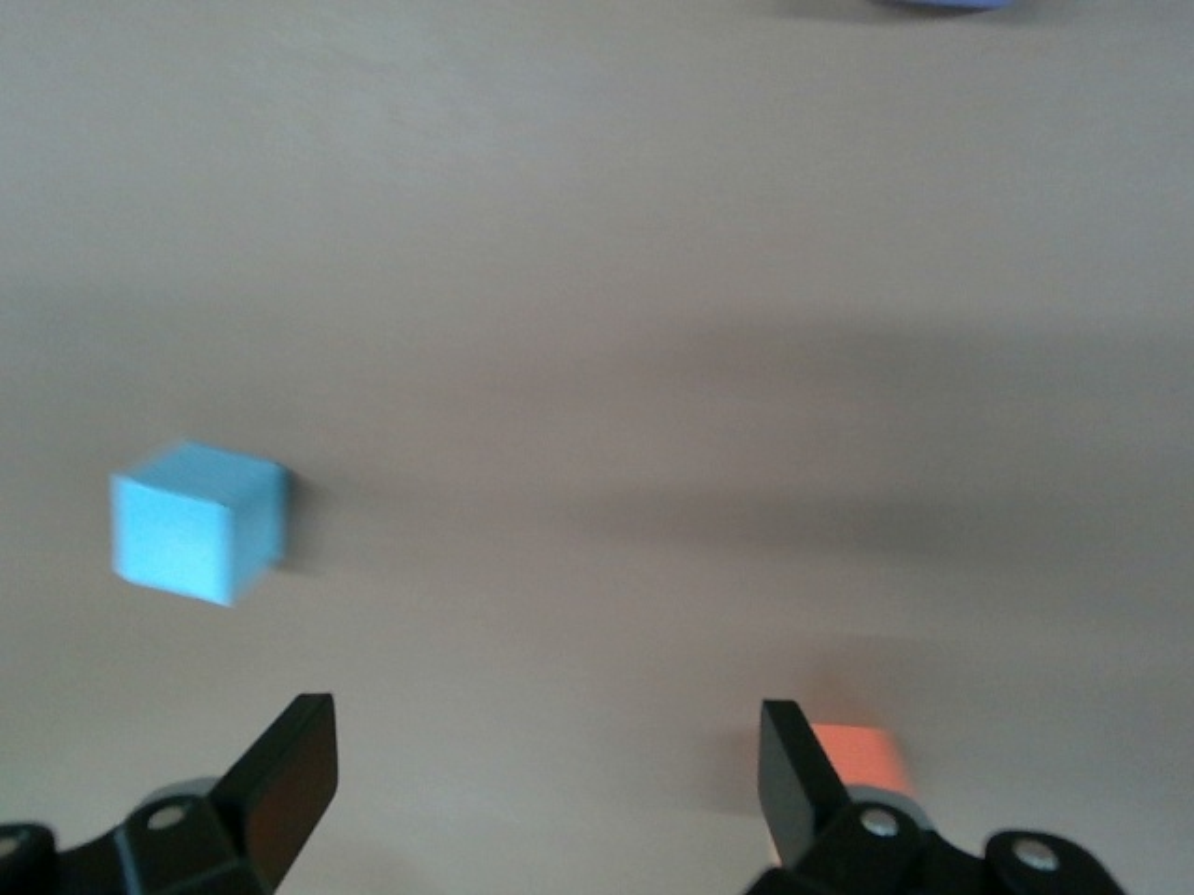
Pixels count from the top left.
The width of the blue block seen at (196, 521) is 9.7 cm.
Measured in 3D, the distance from the blue block seen at (196, 521) to the orange block seen at (862, 756) is 39.7 cm.
The orange block seen at (862, 756) is at a depth of 42.7 cm.
